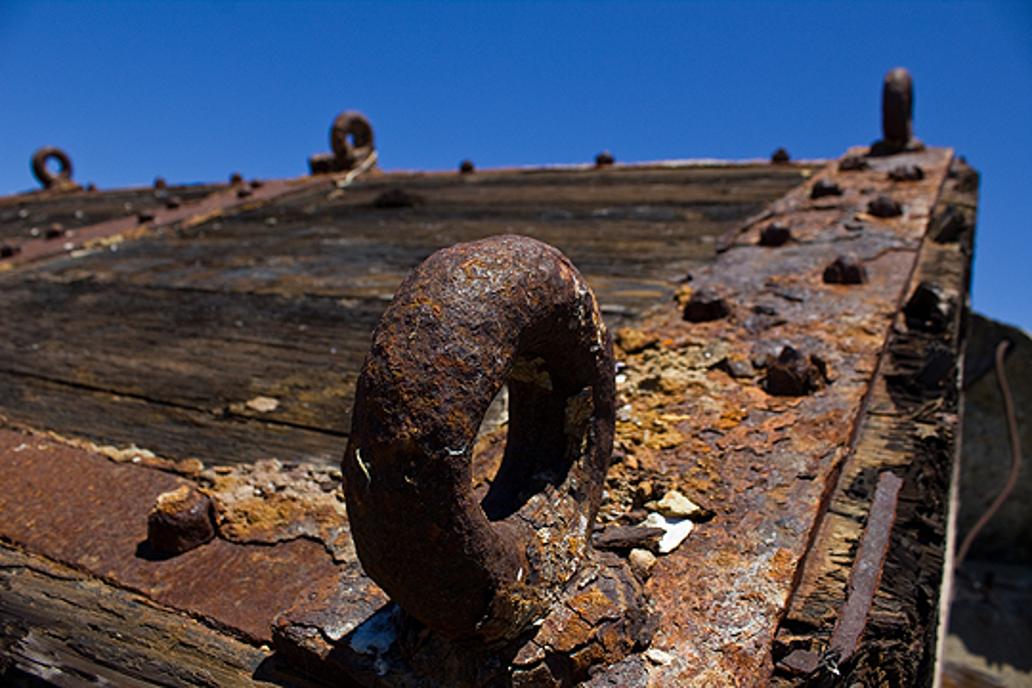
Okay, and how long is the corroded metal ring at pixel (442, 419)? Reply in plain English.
14.4 cm end to end.

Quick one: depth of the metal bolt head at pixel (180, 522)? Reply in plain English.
Its depth is about 53.1 cm.

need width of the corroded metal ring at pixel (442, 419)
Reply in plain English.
It measures about 9.1 cm.

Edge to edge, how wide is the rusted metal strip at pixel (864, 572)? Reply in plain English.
Somewhere near 1.2 cm.

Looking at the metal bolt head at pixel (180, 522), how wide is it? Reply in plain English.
That'd be about 3.2 cm.

